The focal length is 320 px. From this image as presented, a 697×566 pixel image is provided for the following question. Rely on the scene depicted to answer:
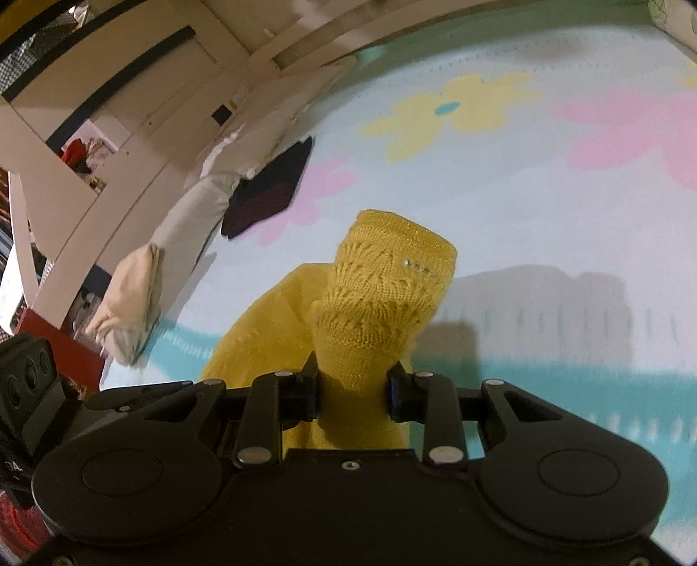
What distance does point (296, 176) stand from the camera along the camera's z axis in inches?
24.69

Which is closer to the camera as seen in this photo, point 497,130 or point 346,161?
point 497,130

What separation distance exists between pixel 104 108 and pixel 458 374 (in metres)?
1.176

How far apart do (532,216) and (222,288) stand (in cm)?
50.8

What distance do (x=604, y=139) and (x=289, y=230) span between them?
494 millimetres

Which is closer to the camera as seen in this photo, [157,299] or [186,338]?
[186,338]

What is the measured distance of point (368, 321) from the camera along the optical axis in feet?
0.379

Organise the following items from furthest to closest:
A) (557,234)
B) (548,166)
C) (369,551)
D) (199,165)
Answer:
(199,165)
(548,166)
(557,234)
(369,551)

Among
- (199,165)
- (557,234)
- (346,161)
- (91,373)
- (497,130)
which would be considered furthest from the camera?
(199,165)

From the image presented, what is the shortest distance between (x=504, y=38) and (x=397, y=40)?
430 millimetres

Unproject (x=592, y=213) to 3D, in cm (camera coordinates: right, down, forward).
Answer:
(22.6, -7.3, 24.2)

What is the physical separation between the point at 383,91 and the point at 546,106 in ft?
1.440

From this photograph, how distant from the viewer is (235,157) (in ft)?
2.635

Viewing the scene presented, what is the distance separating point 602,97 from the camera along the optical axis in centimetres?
29.5

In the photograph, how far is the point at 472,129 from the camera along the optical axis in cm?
41.5

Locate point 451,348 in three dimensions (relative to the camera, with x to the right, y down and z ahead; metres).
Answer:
(0.081, 0.049, 0.263)

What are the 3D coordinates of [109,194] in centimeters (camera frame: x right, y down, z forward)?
(-72.9, -28.5, 73.7)

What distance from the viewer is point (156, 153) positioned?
0.845 metres

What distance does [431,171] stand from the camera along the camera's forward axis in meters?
0.413

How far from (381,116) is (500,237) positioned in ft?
1.436

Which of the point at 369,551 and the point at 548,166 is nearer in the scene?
the point at 369,551

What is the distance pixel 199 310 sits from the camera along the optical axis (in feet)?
1.863

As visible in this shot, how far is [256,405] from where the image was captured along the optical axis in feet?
0.251
